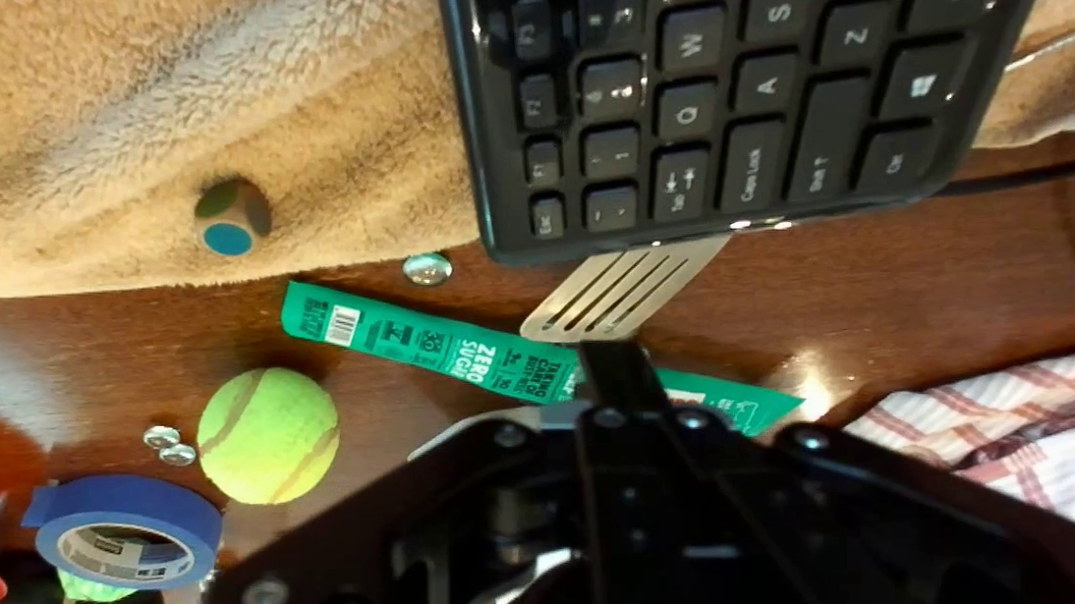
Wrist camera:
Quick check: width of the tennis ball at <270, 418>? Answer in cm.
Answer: 6.1
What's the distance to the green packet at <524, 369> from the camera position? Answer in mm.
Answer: 323
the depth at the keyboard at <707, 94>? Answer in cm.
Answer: 17.6
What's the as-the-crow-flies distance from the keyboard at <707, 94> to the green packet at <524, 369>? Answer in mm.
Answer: 171
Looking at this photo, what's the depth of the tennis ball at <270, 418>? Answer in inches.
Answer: 12.3
